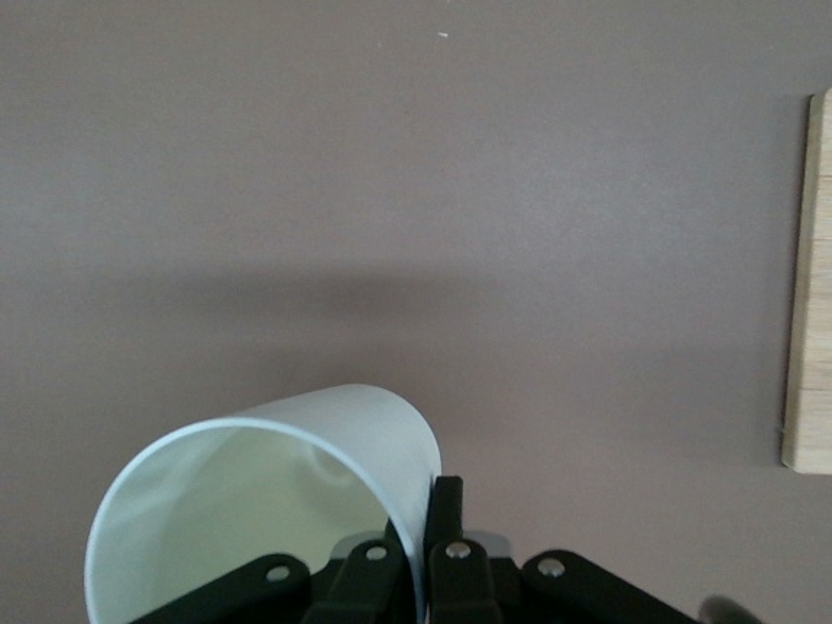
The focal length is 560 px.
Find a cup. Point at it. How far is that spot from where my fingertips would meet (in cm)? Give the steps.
Where the fingertips would meet: at (429, 506), depth: about 16.4 cm
Cup: at (297, 474), depth: about 19.9 cm
Ahead = object depth - fingertip depth = 19.9 - 16.4 = 3.5 cm
Right of the fingertips: about -5.0 cm
Down from the fingertips: about 0.2 cm
Straight-line distance = sqrt(ahead^2 + right^2 + down^2) = sqrt(3.5^2 + (-5.0)^2 + 0.2^2) = 6.1 cm
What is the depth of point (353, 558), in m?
0.12
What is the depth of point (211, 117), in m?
0.35
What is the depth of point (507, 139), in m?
0.35
